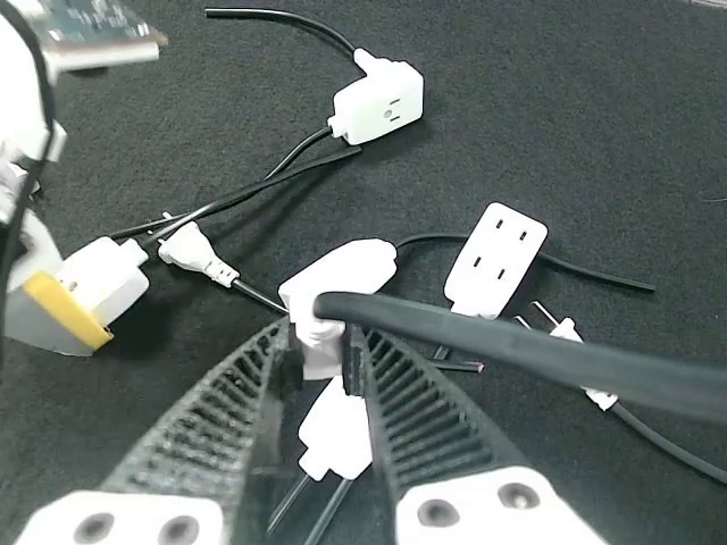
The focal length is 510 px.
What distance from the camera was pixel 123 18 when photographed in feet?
0.540

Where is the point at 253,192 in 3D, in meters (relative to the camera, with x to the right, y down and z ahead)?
(-0.056, -0.040, 0.282)

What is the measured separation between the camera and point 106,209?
28.4cm

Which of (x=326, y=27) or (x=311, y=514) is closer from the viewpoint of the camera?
(x=311, y=514)

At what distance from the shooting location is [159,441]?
9.4 centimetres

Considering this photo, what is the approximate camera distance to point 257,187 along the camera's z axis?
281 millimetres

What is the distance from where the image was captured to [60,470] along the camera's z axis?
8.63 inches

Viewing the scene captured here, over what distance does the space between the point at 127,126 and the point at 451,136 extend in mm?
194

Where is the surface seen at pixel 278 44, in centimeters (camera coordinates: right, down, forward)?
(-5.2, -14.5, 34.2)

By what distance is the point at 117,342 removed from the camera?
0.246m

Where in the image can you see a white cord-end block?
(345, 273)

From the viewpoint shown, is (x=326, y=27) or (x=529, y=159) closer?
(x=529, y=159)

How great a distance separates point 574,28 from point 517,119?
9.0cm

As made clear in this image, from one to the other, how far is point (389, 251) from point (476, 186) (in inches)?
2.83

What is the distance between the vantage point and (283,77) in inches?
12.85

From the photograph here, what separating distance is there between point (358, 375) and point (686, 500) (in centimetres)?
16.3

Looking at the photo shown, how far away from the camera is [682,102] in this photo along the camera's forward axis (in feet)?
0.977

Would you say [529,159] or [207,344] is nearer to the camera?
[207,344]
